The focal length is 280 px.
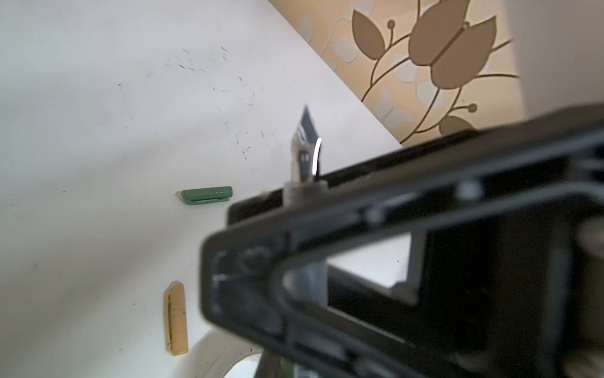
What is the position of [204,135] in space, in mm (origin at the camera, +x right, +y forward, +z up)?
(-132, 385, 67)

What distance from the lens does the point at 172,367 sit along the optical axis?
0.804 feet

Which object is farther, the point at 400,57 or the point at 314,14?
the point at 314,14

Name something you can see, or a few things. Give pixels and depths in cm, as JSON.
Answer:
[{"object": "green cap", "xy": [206, 195], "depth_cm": 33.2}, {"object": "tan cap", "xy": [177, 317], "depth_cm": 25.7}]

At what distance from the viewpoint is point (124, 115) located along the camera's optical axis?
347 millimetres

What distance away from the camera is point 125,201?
0.296m

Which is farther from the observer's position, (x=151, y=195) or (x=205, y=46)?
(x=205, y=46)

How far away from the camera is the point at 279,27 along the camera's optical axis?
0.622m

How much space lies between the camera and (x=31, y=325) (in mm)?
220

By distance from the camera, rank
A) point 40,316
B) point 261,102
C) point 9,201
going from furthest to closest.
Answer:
point 261,102 → point 9,201 → point 40,316

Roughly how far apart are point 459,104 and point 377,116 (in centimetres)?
18.0

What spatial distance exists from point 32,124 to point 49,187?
2.91 inches

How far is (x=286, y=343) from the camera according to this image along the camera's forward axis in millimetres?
50

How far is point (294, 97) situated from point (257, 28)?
0.604 feet

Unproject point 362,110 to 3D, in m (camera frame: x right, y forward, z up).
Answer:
(0.130, 0.603, 0.156)

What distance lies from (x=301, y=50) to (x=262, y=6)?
0.137m

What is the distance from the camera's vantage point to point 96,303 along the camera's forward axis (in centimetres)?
24.4

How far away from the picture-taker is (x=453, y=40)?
0.535m
